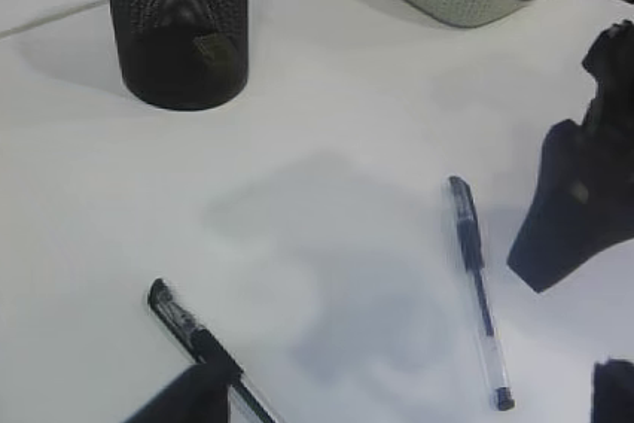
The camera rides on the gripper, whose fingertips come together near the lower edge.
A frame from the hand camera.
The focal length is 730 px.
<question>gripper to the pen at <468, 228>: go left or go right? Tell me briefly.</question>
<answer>Right, that's it.</answer>
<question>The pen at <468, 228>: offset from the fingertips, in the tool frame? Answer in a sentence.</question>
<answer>The gripper should go 3.6 cm to the right, 8.4 cm down and 29.2 cm forward.</answer>
